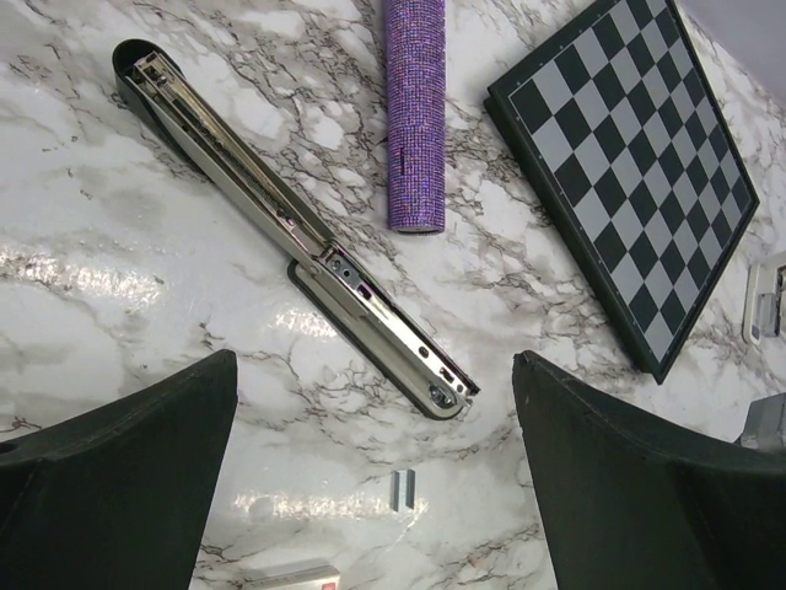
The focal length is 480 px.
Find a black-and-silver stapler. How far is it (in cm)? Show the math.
Location: (296, 235)
Edges: (117, 47), (459, 413)
Size in pixels = √((459 − 117)² + (413 − 47)²) = 501 px
Actual size ≈ 29.4 cm
Distance = focal length × actual size ÷ size in pixels = 480 × 29.4 ÷ 501 = 28.2 cm
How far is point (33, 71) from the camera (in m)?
0.233
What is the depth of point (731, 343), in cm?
57.2
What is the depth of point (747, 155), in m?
0.630
